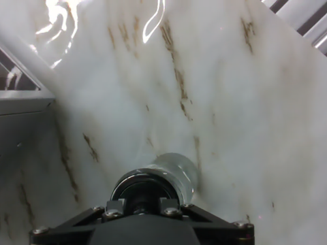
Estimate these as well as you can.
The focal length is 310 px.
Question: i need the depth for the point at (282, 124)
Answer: about 14.4 inches

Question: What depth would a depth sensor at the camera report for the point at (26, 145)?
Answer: about 17.8 inches

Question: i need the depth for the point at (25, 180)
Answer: about 18.0 inches

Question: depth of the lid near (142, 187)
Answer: about 10.0 inches

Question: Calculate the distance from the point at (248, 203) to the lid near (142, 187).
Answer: about 7.2 inches

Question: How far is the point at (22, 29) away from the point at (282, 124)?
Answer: about 14.6 inches

